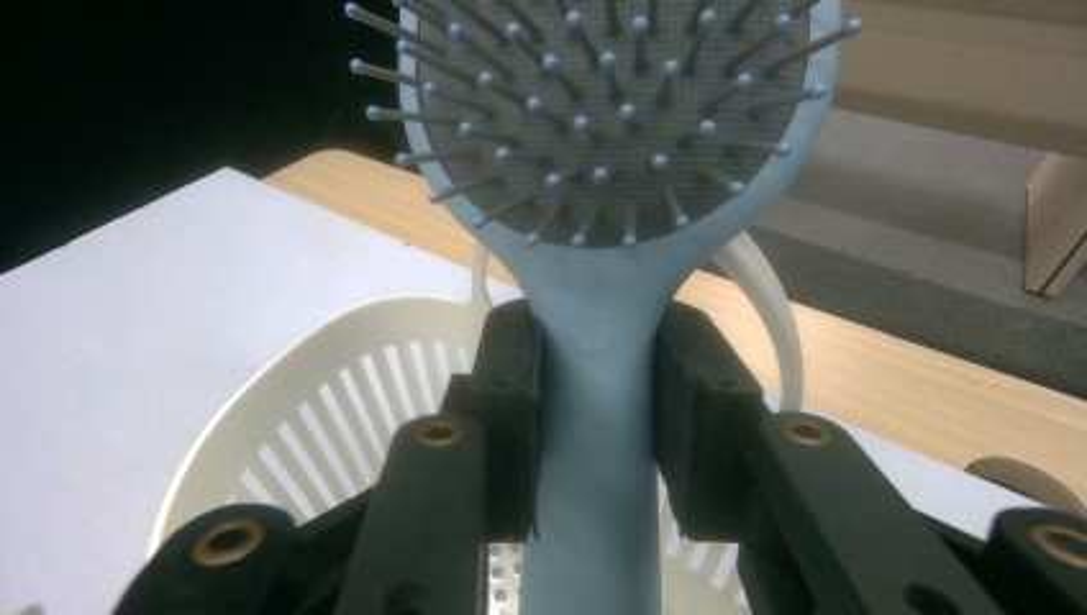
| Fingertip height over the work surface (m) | 0.145 |
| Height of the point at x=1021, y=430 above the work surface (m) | 0.000 |
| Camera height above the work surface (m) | 0.226 |
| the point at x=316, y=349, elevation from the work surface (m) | 0.105 |
